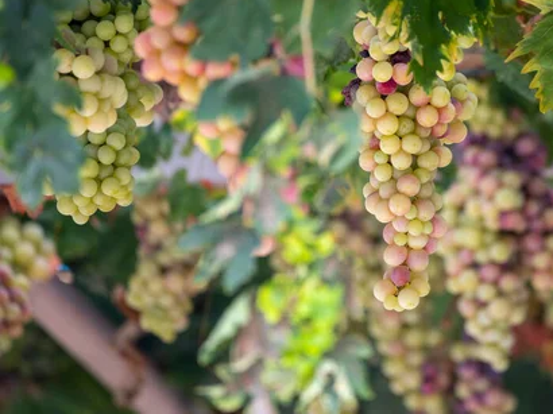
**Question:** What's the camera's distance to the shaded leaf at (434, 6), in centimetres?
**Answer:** Close to 122.0 centimetres.

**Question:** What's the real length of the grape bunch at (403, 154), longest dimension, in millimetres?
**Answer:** 228 millimetres or so.

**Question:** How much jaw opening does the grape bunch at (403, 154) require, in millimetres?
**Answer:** roughly 87 millimetres

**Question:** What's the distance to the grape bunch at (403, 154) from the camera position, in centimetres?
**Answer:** It's about 120.1 centimetres away.

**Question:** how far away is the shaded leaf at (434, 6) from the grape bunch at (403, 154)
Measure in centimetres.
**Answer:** Best guess: 12.6 centimetres.

